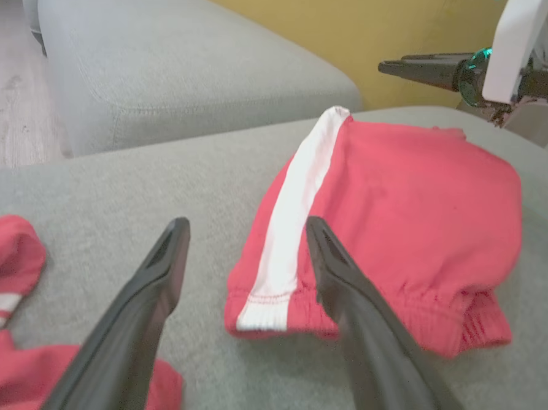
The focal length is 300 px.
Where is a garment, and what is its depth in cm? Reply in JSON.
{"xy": [413, 194], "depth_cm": 20.9}
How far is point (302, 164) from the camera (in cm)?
22.4
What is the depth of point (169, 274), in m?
0.081
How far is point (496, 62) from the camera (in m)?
0.204
